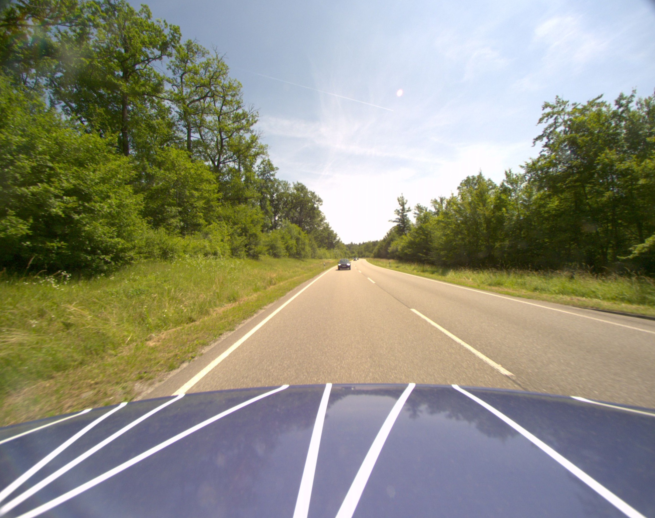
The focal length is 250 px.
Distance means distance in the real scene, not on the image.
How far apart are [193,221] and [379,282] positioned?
18419 mm

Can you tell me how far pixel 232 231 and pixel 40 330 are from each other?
799 inches

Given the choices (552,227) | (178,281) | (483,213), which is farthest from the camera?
(483,213)

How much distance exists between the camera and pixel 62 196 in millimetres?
7757

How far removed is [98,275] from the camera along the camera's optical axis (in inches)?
353

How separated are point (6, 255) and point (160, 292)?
381cm

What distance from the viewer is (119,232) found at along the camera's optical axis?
9.60 meters

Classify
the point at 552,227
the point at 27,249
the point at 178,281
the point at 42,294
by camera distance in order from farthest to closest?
the point at 552,227 → the point at 178,281 → the point at 27,249 → the point at 42,294

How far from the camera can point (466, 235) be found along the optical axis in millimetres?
23999

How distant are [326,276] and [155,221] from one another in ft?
51.9

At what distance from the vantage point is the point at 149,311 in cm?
672

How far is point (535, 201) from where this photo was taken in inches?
793

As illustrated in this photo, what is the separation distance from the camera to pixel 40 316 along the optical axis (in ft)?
18.1

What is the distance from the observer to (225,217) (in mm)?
26239

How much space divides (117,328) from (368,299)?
770 centimetres

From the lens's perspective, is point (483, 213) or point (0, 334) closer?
point (0, 334)

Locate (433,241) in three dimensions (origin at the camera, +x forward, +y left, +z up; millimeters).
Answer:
(35167, -15197, 2506)

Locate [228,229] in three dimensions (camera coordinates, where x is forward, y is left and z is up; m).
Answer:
(24.75, 9.91, 2.90)

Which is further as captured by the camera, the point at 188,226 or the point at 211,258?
the point at 188,226

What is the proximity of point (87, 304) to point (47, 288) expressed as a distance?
5.43 feet

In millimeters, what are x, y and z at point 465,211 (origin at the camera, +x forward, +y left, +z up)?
(24357, -13748, 4708)

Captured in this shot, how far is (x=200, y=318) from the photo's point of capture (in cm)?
752
